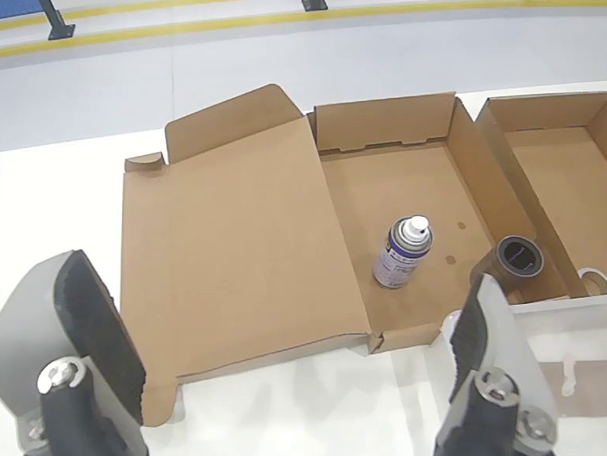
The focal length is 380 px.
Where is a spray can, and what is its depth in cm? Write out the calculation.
Location: (400, 253)
Edges: (386, 244), (421, 259)
Size in pixels = √((421 − 386)² + (259 − 244)²) = 38 px
Actual size ≈ 3.8 cm
Distance = focal length × actual size ÷ size in pixels = 380 × 3.8 ÷ 38 = 38.0 cm
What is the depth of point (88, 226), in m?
0.496
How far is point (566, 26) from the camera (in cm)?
205.1
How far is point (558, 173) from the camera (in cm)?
53.9
